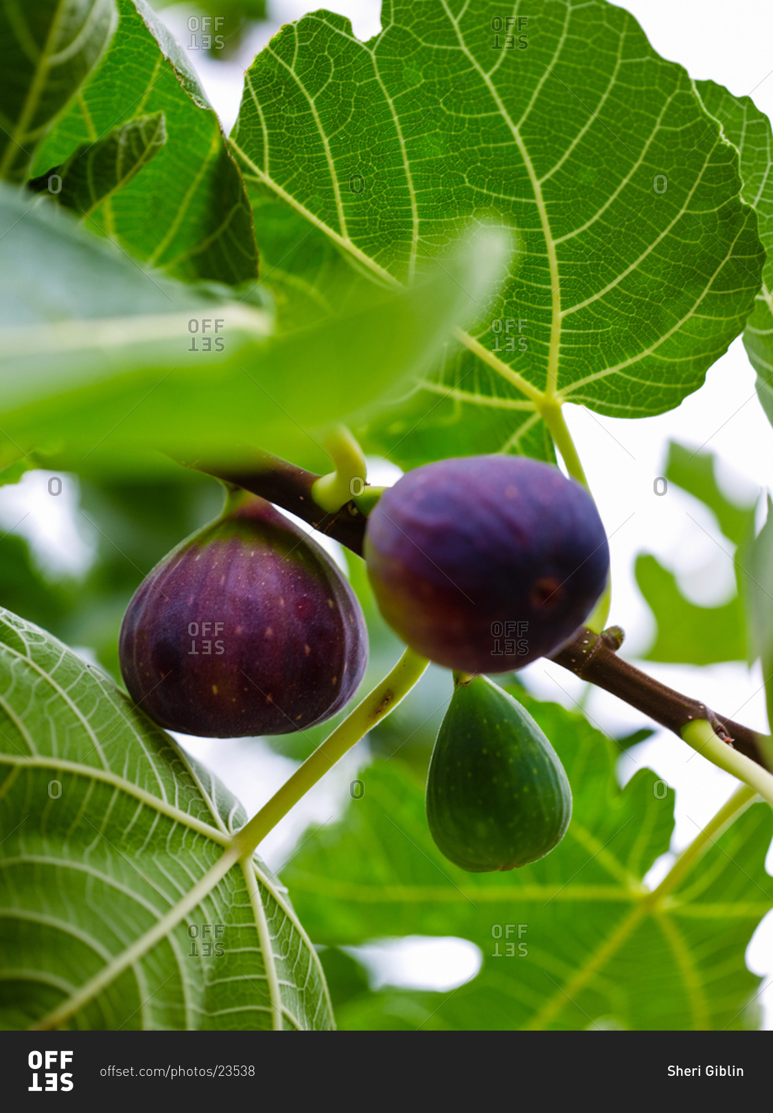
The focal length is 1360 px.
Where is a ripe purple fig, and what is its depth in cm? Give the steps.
Location: (244, 630)
Endpoints: (123, 675), (351, 590)
Size in the image = √((351 − 123)² + (675 − 590)²) = 243 px
Physical size ≈ 5.1 cm
Distance from the camera = focal length × physical size / size in the image = 1360 × 5.1 / 243 = 28.5 cm
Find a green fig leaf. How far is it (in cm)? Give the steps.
Location: (105, 165)
Endpoints: (55, 198), (165, 124)
Size in the image = √((165 − 55)² + (198 − 124)²) = 133 px
Physical size ≈ 2.7 cm
Distance from the camera = focal length × physical size / size in the image = 1360 × 2.7 / 133 = 27.6 cm
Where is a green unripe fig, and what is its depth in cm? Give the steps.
Location: (495, 784)
Endpoints: (477, 677), (509, 868)
Size in the image = √((509 − 477)² + (868 − 677)²) = 194 px
Physical size ≈ 4.3 cm
Distance from the camera = focal length × physical size / size in the image = 1360 × 4.3 / 194 = 30.1 cm
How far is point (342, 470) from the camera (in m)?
0.27
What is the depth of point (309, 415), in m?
0.17
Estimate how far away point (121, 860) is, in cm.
28.4
